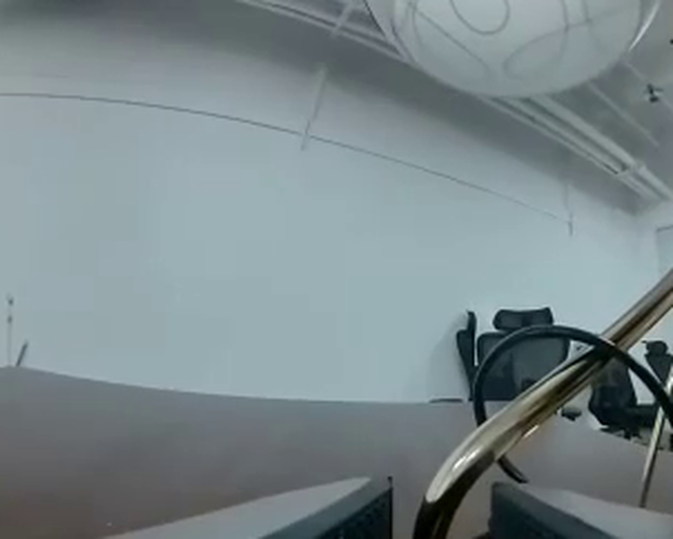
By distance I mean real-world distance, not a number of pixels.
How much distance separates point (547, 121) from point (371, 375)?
2.13 metres

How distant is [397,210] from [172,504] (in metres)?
1.97

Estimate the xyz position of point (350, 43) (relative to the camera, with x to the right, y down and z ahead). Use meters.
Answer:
(0.015, -1.554, 2.180)

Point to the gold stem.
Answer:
(446,513)

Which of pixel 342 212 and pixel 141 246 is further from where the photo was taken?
pixel 342 212

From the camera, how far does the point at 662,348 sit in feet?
6.51

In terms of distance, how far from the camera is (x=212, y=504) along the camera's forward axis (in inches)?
8.38

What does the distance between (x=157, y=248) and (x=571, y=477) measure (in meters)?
1.87

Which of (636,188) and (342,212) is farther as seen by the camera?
(636,188)

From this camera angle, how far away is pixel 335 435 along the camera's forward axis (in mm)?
398

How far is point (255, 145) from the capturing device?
1.90m

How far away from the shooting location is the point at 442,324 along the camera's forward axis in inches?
77.75

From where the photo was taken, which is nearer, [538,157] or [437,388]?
[437,388]

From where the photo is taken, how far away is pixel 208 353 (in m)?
1.67

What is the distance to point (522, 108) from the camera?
197.3 cm

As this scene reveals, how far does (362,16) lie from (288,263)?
1421 mm

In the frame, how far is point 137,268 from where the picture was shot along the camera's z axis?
1.66 metres

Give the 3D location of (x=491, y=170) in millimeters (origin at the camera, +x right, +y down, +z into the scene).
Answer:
(1108, -776, 2299)
